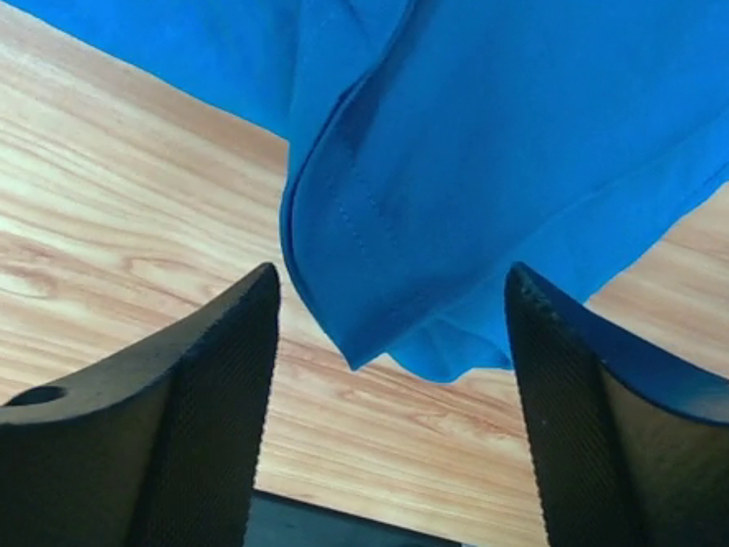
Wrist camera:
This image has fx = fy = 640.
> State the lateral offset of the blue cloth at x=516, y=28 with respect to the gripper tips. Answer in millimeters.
For the blue cloth at x=516, y=28: 29 millimeters right.
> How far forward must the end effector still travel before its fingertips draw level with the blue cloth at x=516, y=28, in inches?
1.8 inches more.
